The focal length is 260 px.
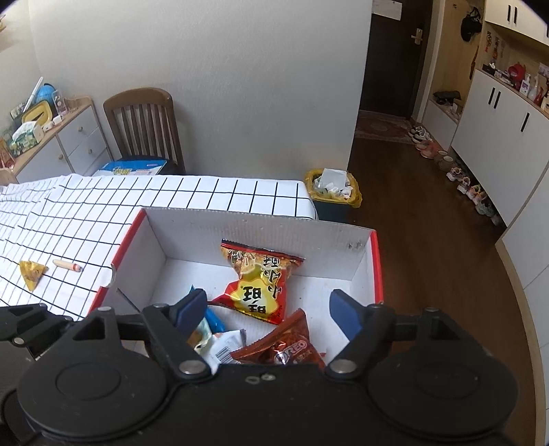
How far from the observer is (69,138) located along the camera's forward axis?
84.7cm

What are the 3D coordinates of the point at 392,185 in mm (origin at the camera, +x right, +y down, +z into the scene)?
(884, -348, 1677)

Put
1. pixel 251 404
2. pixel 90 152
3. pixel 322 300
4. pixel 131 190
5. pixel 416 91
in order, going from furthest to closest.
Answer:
pixel 416 91, pixel 90 152, pixel 131 190, pixel 322 300, pixel 251 404

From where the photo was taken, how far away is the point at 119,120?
1.045 m

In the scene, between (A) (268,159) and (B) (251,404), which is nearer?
(B) (251,404)

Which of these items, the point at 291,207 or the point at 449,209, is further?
the point at 449,209

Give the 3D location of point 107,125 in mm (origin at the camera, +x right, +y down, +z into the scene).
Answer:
(-862, -581, 1074)

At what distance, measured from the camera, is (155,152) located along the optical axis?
114.3cm

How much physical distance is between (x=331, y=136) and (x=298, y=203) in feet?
2.680

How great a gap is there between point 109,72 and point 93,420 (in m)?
1.353

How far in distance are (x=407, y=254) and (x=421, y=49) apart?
222.3 cm

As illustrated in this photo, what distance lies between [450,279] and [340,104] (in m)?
1.101

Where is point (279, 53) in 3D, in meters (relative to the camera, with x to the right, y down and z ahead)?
(0.039, -0.715, 0.832)

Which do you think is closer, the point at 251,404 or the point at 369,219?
the point at 251,404

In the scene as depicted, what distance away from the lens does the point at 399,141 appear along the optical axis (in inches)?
83.34

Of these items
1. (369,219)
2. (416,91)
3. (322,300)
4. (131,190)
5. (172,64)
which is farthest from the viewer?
(416,91)

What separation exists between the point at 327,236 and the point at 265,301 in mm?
101

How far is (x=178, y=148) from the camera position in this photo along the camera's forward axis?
3.424 feet

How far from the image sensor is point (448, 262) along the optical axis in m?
1.237

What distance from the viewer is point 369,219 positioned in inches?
57.84

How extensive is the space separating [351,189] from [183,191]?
2.804ft

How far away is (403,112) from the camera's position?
94.05 inches

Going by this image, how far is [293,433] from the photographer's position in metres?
0.037
